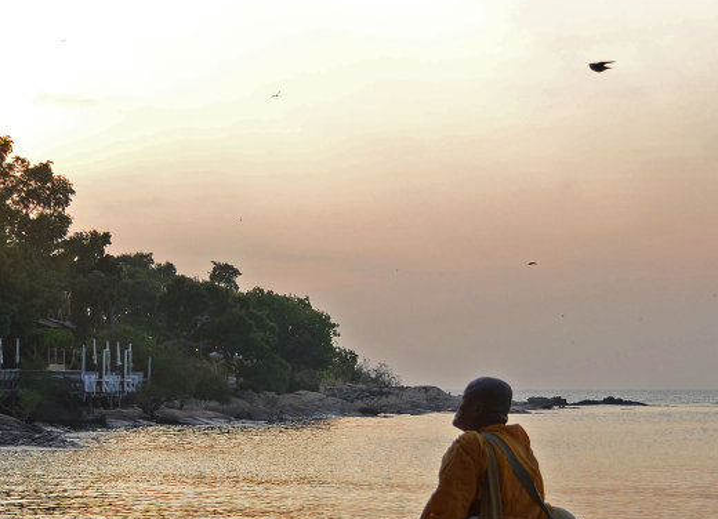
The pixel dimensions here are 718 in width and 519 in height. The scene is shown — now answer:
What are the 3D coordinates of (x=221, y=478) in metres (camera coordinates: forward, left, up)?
(36.01, 3.52, -5.61)

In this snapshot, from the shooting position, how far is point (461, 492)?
511cm

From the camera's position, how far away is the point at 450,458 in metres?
5.18

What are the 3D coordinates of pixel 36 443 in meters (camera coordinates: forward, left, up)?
(54.26, 12.52, -7.15)

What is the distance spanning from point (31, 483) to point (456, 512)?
92.9ft

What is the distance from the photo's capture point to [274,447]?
54773mm

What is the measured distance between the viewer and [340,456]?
164 feet

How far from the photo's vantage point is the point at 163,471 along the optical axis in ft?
125

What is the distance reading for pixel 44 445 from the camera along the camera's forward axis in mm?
53442

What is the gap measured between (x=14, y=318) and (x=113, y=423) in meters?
10.6

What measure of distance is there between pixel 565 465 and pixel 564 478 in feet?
21.4

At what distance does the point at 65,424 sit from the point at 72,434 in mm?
4861

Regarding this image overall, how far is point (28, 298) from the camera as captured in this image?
214ft

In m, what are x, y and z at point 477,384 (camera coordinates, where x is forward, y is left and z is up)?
(5.39, -0.45, -0.47)

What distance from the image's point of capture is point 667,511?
94.7ft

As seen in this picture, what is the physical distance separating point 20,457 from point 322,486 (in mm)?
14189

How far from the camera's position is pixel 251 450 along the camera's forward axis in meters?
52.2

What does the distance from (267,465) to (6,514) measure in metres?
18.7
